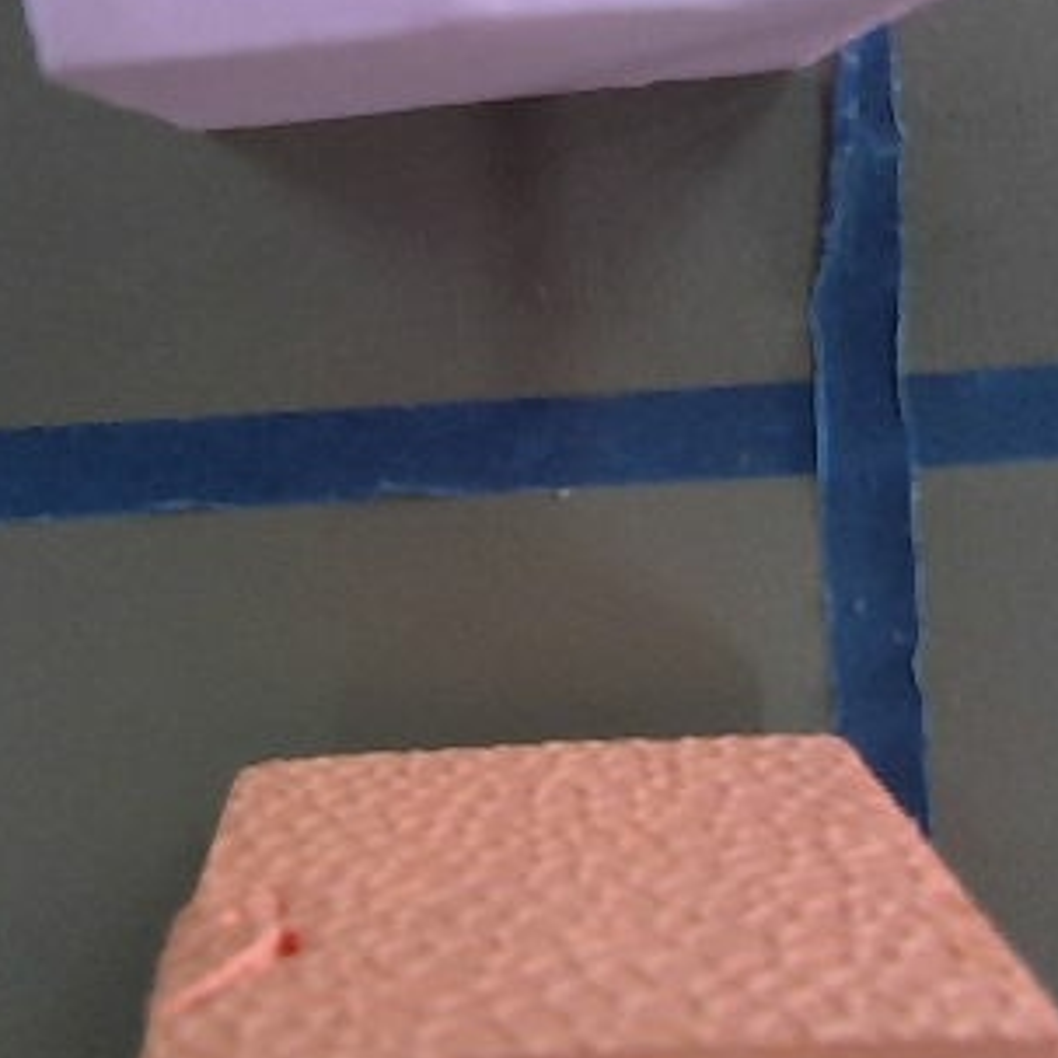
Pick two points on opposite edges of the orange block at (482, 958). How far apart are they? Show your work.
Physical span ~ 6.0 cm
Edges: (165, 958), (1014, 958)
Span in pixels = 1014 - 165 = 849 px
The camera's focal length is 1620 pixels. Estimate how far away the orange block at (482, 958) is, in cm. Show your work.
Depth = focal length * physical span / span in pixels = 1620 * 6.0 / 849 = 11.4 cm
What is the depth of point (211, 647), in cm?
17.0
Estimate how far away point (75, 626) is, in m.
0.17
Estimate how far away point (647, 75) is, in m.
0.15
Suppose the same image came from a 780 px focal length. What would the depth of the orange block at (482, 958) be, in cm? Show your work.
Depth = focal length * physical span / span in pixels = 780 * 6.0 / 849 = 5.5 cm
